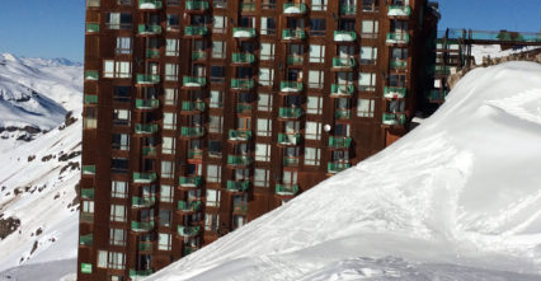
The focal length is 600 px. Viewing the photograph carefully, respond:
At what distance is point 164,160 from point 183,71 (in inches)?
363

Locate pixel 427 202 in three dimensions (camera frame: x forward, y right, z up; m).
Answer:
(37.70, 10.03, -3.98)

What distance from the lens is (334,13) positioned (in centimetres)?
5715

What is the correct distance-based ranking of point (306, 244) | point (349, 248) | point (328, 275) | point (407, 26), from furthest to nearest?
1. point (407, 26)
2. point (306, 244)
3. point (349, 248)
4. point (328, 275)

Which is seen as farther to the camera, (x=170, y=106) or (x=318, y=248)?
(x=170, y=106)

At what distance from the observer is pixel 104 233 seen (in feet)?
208

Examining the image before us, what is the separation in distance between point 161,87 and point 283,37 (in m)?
13.2

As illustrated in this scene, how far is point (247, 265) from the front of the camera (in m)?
31.7

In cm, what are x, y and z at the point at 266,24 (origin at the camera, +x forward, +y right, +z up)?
(5864, -41, 1134)

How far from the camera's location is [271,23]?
58660 millimetres

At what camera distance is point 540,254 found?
1096 inches

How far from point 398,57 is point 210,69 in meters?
18.6

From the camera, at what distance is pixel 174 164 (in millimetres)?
61525

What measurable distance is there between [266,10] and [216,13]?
4.88 meters

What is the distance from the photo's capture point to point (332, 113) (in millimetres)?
58710

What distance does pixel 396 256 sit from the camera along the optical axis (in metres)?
28.6

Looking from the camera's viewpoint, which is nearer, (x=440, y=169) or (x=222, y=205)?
(x=440, y=169)

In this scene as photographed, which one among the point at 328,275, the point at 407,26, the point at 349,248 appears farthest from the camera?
the point at 407,26

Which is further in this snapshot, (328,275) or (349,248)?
(349,248)

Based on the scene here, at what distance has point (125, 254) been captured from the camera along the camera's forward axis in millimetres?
63236

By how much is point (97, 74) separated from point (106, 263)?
19.5 m

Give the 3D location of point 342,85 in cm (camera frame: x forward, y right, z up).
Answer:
(5815, 704, 536)

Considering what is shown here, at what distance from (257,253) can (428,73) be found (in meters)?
38.0
